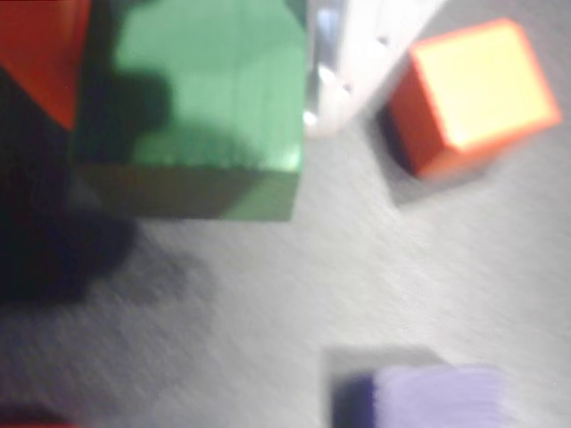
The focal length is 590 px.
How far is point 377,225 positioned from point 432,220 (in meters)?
0.011

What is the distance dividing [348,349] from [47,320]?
0.057 meters

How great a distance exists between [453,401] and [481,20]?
84 millimetres

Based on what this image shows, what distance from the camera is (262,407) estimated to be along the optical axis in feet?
0.347

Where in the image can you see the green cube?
[214,98]

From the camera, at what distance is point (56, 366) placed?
10.5 cm

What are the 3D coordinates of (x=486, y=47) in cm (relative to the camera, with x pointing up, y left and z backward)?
(2.9, -3.2, -10.0)

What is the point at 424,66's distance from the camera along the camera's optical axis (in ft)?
0.325

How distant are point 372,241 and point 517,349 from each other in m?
0.036

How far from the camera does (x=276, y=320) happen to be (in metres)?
0.110

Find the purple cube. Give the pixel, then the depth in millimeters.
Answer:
(428, 396), 88 millimeters

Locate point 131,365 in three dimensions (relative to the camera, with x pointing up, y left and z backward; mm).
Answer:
(-29, 32, -106)

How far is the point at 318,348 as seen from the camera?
0.109 metres

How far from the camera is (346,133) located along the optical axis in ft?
0.395

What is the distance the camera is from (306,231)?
0.377ft

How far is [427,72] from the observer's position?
9.9 centimetres
